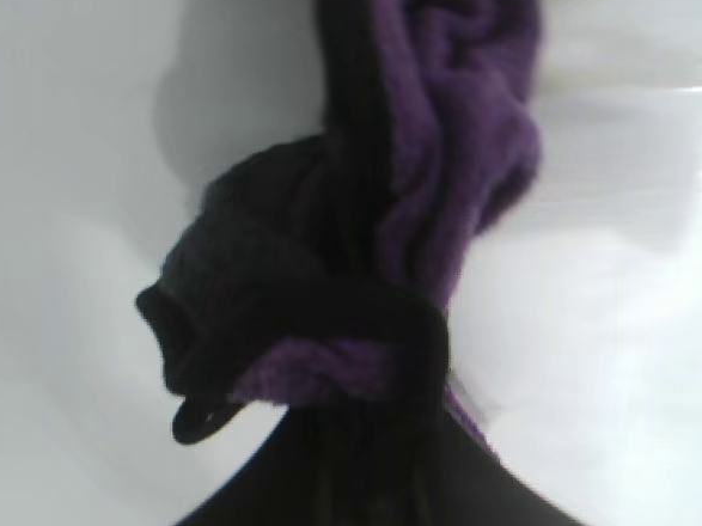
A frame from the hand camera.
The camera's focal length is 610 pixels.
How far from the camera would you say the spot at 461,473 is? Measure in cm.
Roughly 7.8 cm from the viewpoint.
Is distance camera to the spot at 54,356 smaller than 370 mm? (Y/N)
Y
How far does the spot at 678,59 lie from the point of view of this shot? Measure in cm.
About 11.7 cm.
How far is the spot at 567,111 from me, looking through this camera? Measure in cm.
Maybe 12.6 cm.
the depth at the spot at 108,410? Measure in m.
Around 0.179 m.
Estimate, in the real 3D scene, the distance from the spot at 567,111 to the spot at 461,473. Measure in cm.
Approximately 8.1 cm.
